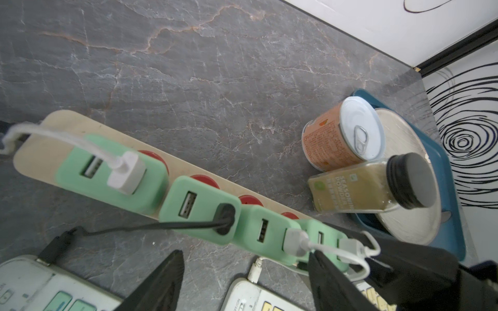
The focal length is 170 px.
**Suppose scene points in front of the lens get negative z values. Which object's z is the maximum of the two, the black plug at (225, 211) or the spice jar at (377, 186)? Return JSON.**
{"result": "the black plug"}

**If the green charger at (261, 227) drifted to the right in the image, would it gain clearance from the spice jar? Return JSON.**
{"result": "no"}

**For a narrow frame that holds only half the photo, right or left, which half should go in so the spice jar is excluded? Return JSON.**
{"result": "left"}

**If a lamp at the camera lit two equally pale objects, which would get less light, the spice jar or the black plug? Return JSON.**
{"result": "the spice jar"}

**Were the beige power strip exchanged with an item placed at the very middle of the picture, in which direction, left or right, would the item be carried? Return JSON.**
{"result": "left"}

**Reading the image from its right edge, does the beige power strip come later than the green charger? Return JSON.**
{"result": "yes"}

